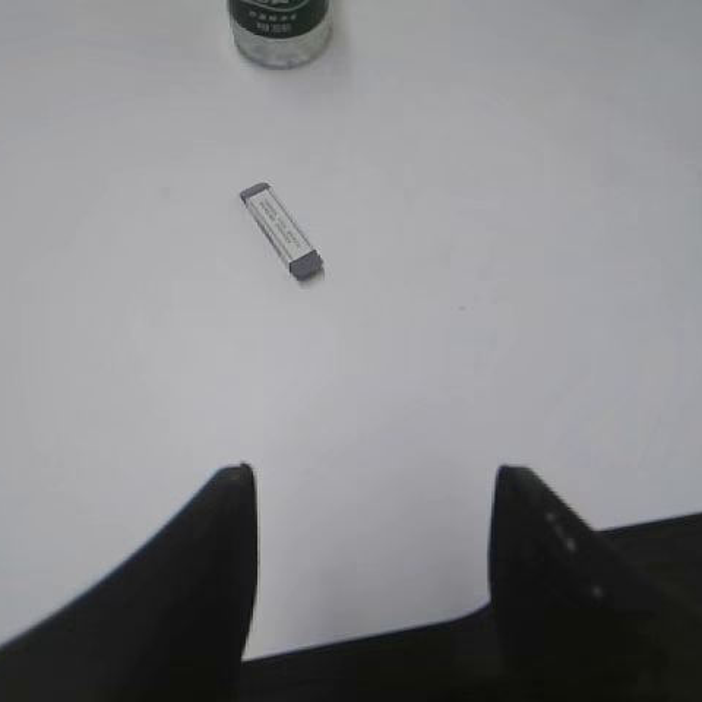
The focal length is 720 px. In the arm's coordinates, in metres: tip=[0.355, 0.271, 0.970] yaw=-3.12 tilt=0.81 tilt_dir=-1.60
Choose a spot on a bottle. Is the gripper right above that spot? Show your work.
Bottle: at (277, 32)
Where the gripper would land: (340, 603)
Offset right in the image ≈ -0.041 m
Offset up in the image ≈ 0.295 m
Image right, in the arm's axes = (cos(yaw), sin(yaw)) = (cos(-3.12), sin(-3.12)) = (-1.000, -0.022)
Image up, in the arm's axes = (-sin(yaw), cos(yaw)) = (0.022, -1.000)
Move = offset right * image right + offset up * image up = -0.041 * (-1.000, -0.022) + 0.295 * (0.022, -1.000) = (0.047, -0.294) m
Goal = tip + move = (0.355, 0.271) + (0.047, -0.294) = (0.402, -0.023) m
Length of the move = sqrt(0.047^2 + (-0.294)^2) = 0.298 m
Lined up (within 0.02 m)? 0.298 >= 0.02, so no
